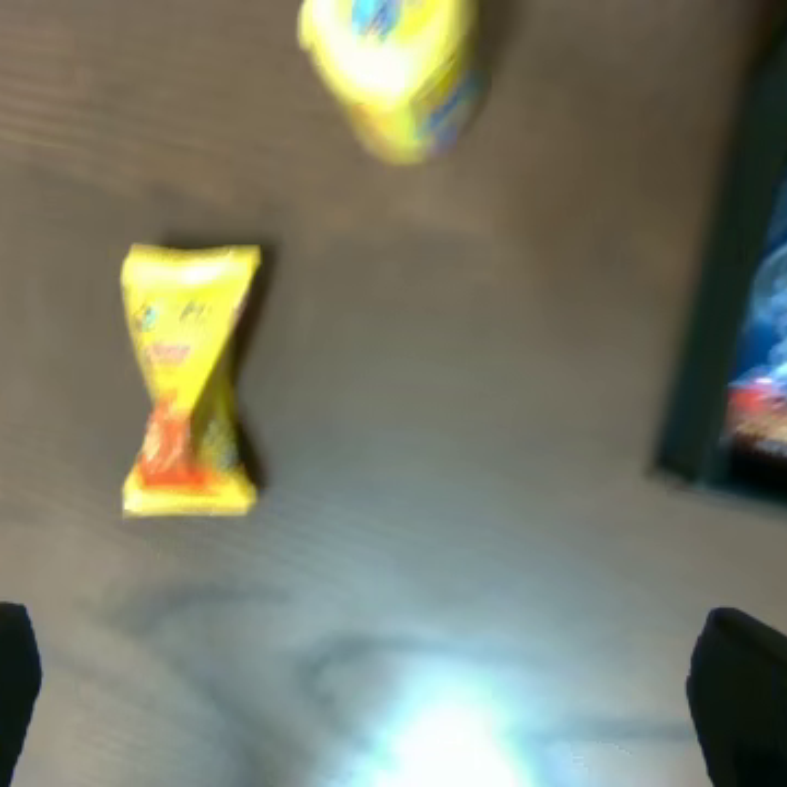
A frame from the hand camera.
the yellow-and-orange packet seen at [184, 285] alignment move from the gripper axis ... left by 3.2 in, down by 1.1 in
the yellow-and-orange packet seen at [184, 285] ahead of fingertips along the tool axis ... 9.8 in
